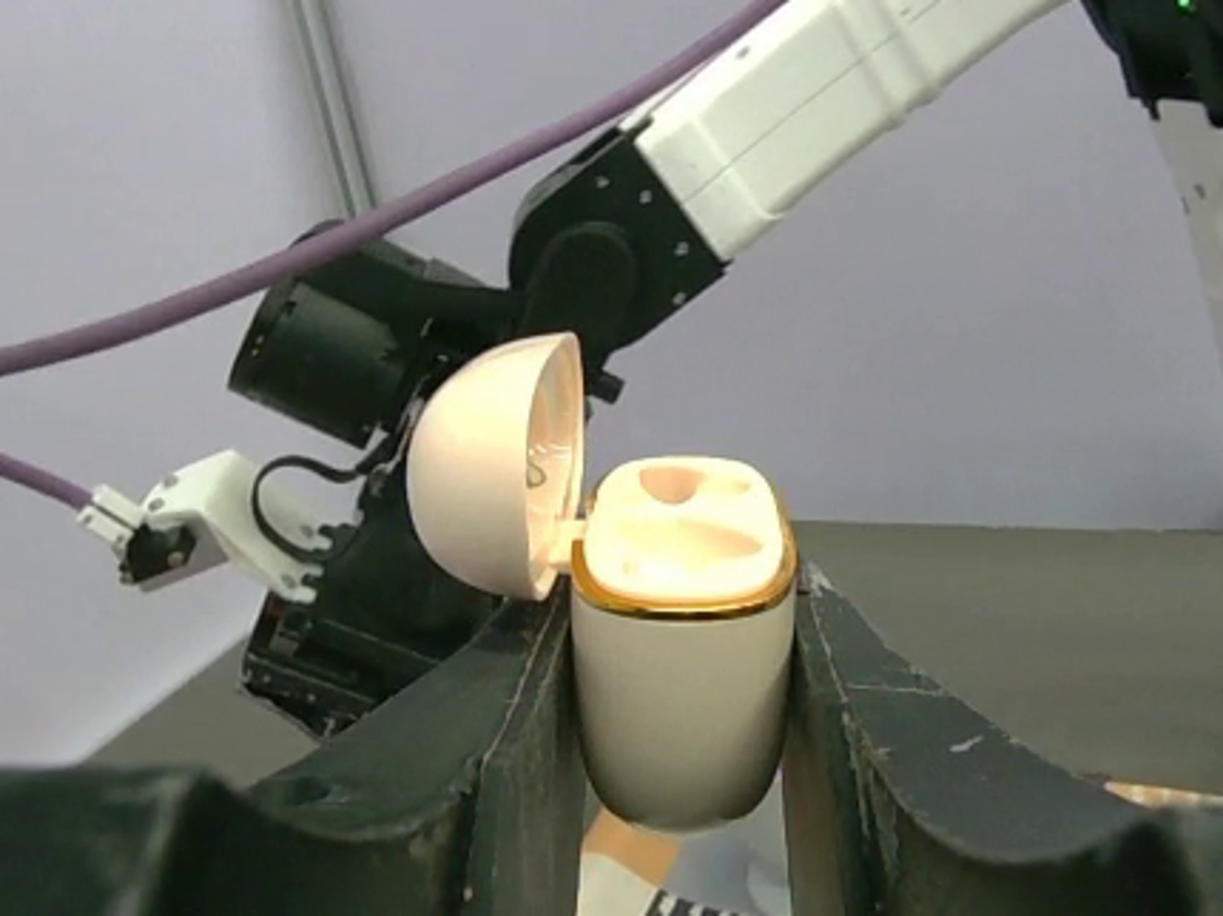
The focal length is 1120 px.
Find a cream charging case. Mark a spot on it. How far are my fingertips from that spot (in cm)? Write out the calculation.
Where the fingertips would meet: at (684, 583), depth ≈ 14.9 cm
Cream charging case: at (678, 564), depth ≈ 11.8 cm
Forward = object depth - fingertip depth = 11.8 - 14.9 = -3.1 cm
Right of the fingertips ≈ -0.1 cm
Down from the fingertips ≈ -0.6 cm
Straight-line distance = √(forward² + right² + down²) = √((-3.1)² + (-0.1)² + (-0.6)²) = 3.2 cm
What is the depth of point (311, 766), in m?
0.08
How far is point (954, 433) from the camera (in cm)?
87.3
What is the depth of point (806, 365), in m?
0.90
